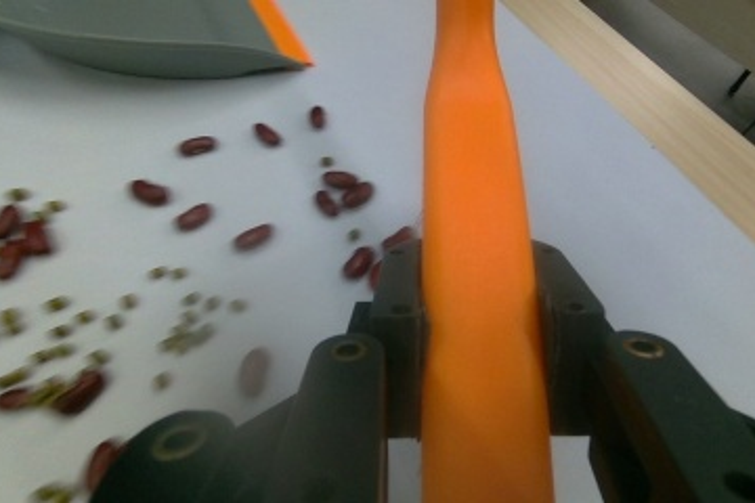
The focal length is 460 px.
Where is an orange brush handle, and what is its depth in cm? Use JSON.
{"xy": [483, 422], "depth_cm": 7.4}
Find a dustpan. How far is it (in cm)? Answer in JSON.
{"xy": [187, 51], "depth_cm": 21.0}
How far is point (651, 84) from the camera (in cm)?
32.1
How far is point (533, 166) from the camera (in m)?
0.229
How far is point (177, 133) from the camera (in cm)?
20.8
